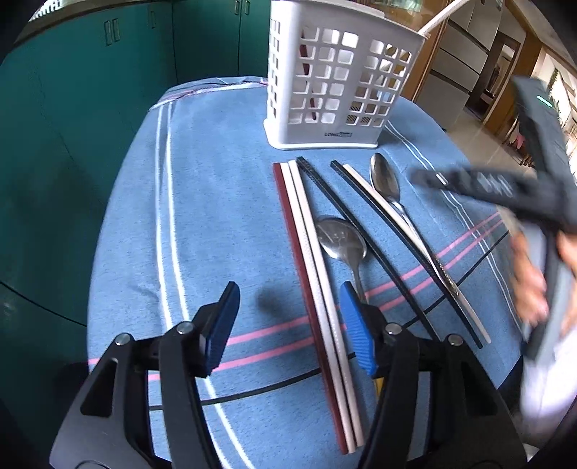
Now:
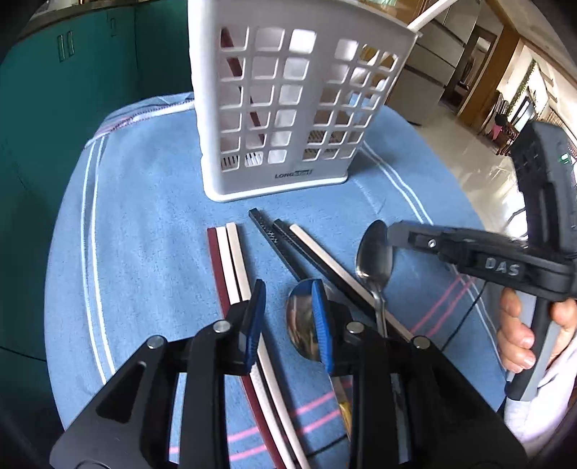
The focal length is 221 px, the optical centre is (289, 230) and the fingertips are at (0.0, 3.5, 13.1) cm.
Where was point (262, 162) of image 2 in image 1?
[317, 121]
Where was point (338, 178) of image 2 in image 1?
[370, 144]
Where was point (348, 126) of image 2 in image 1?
[378, 101]
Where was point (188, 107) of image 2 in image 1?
[248, 86]
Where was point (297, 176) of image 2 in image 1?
[340, 137]
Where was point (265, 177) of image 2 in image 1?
[317, 134]
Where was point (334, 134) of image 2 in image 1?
[368, 106]
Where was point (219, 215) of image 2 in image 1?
[281, 157]
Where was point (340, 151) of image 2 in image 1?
[372, 120]
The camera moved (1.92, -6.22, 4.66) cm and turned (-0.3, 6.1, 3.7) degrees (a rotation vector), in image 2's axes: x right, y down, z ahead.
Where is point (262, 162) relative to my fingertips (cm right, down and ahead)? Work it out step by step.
In image 1: (317, 121)
Lens distortion: too large to triangulate
Estimated depth: about 15.8 cm
Right of the camera: about -2.0 cm
Down from the camera: about -5.1 cm
Offset = (right, down, depth) - fingertips = (-2.0, -5.1, 15.8) - (0.0, 3.5, 13.1) = (-2.0, -8.6, 2.7) cm
Between the fingers? no
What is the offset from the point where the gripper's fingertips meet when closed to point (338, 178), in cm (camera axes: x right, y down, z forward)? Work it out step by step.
In image 1: (370, 144)
Lens distortion: too large to triangulate
Estimated depth: about 20.9 cm
Right of the camera: about 4.8 cm
Down from the camera: about -5.1 cm
Offset = (right, down, depth) - fingertips = (4.8, -5.1, 20.9) - (0.0, 3.5, 13.1) = (4.8, -8.6, 7.8) cm
Between the fingers? no
